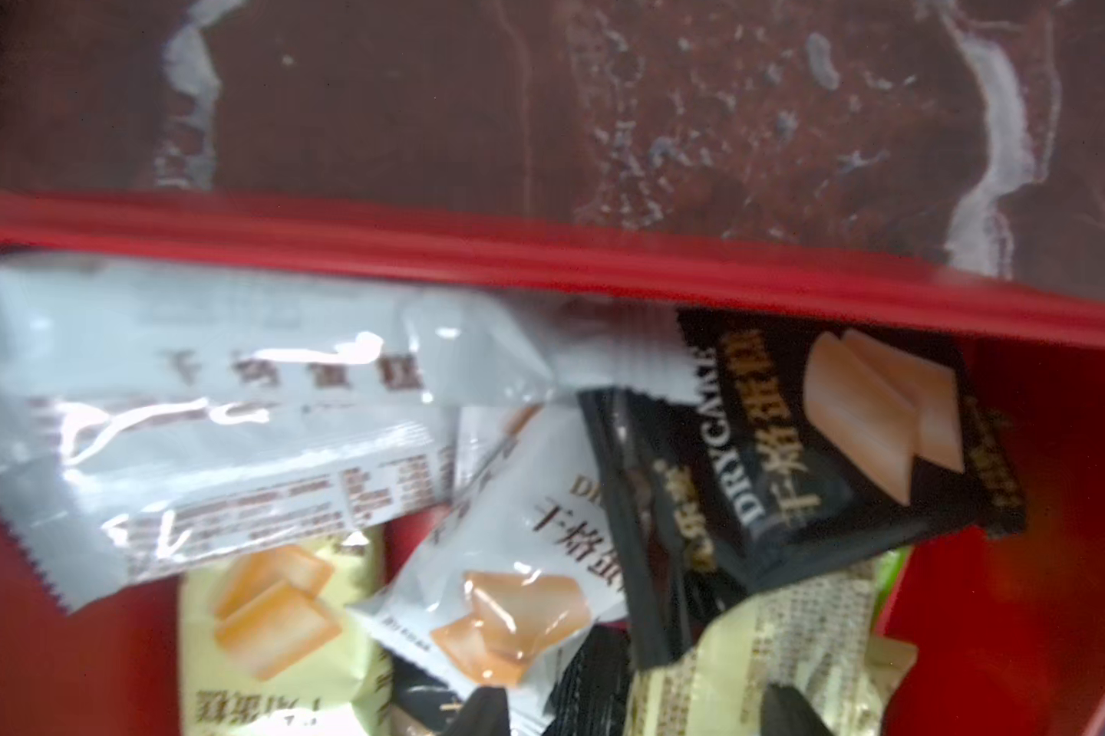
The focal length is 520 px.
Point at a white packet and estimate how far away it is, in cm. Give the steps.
Position in the image: (493, 602)
Edge pixels: (455, 503), (589, 627)
Size in pixels = √((589 - 455)² + (627 - 503)²) = 183 px
Actual size ≈ 3.7 cm
Distance = focal length × actual size / size in pixels = 520 × 3.7 / 183 = 10.5 cm
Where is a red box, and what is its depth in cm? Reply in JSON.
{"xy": [1030, 615], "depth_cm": 9.7}
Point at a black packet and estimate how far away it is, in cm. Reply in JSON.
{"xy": [748, 504], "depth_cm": 7.8}
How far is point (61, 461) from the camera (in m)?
0.085
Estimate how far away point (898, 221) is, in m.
0.112
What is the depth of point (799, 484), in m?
0.080
